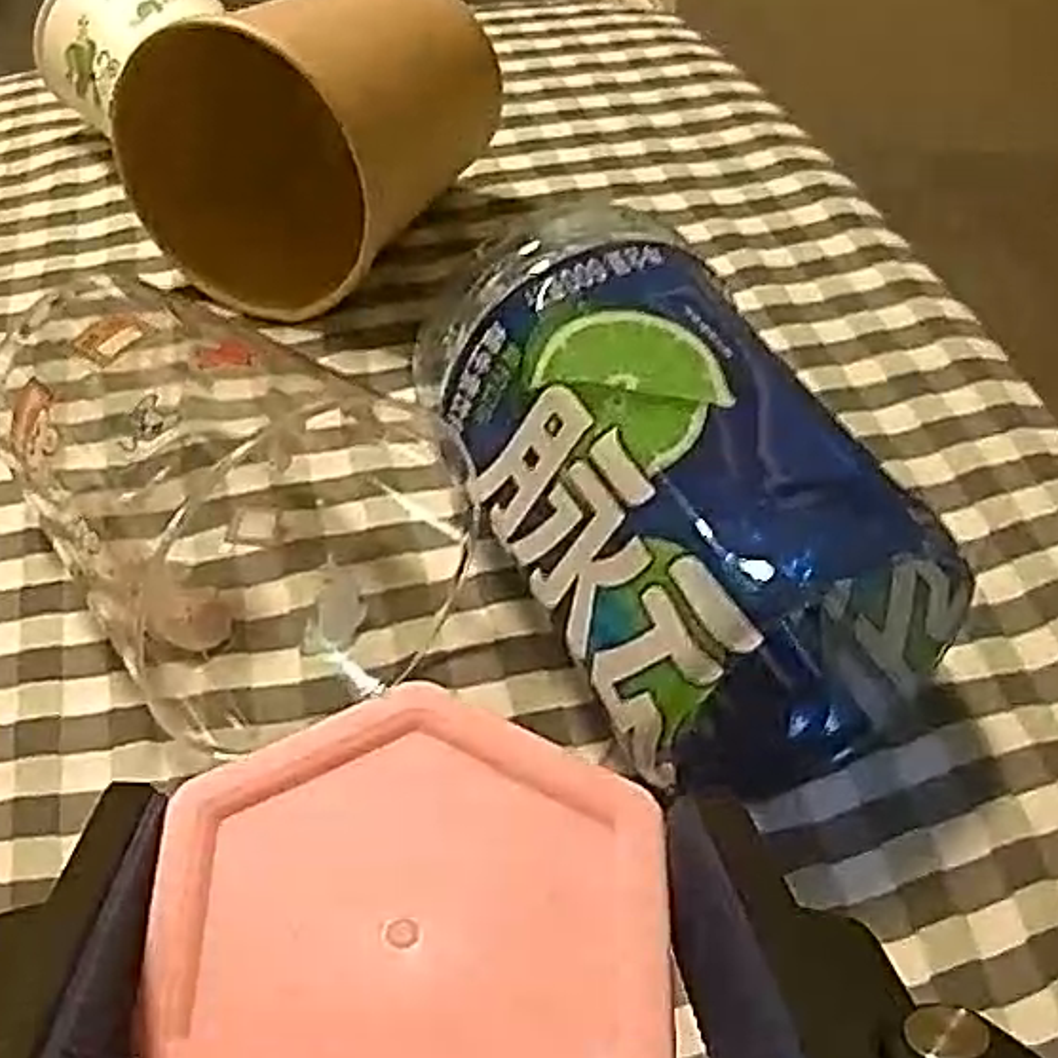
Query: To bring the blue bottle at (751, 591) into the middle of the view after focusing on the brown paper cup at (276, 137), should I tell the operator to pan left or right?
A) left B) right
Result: B) right
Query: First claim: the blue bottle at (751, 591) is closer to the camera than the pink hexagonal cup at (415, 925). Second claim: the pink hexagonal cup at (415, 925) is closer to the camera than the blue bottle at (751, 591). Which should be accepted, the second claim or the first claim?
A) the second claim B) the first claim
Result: A) the second claim
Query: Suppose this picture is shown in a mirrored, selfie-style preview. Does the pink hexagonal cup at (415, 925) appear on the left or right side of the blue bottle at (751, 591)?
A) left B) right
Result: B) right
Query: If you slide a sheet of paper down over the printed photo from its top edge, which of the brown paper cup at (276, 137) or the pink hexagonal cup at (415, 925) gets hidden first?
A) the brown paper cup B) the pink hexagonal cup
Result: A) the brown paper cup
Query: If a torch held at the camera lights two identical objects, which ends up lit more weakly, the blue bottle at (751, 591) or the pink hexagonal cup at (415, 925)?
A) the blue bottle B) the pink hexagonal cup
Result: A) the blue bottle
